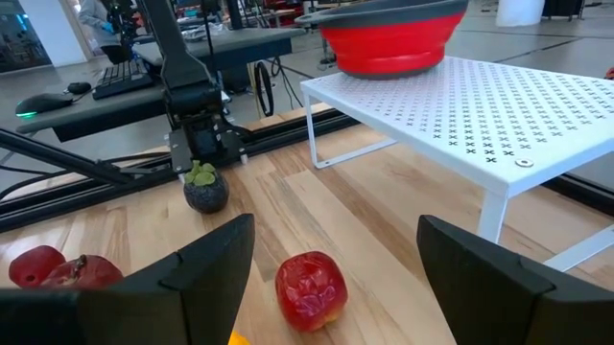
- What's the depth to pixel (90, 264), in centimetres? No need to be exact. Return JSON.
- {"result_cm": 25}
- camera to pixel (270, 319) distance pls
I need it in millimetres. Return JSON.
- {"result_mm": 275}
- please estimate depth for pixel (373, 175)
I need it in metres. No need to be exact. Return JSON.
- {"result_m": 0.46}
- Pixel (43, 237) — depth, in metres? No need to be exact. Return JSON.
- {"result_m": 0.43}
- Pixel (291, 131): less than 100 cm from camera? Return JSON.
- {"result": true}
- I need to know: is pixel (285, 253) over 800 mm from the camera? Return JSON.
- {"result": false}
